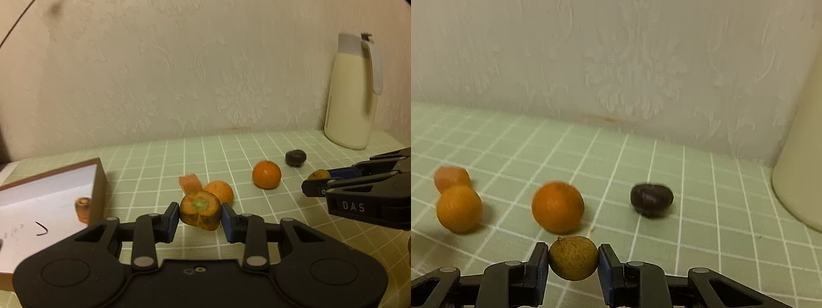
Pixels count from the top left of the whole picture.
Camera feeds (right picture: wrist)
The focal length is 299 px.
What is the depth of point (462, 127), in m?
0.39
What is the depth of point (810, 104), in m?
0.23
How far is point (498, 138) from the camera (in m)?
0.37
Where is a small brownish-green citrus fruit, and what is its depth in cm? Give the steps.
Position in the image: (573, 259)
Opposite edges: (573, 236), (573, 281)
Size in pixels = 281 - 236 = 45 px
Real size ≈ 2.1 cm
Depth = focal length × real size / size in pixels = 299 × 2.1 / 45 = 14.0 cm
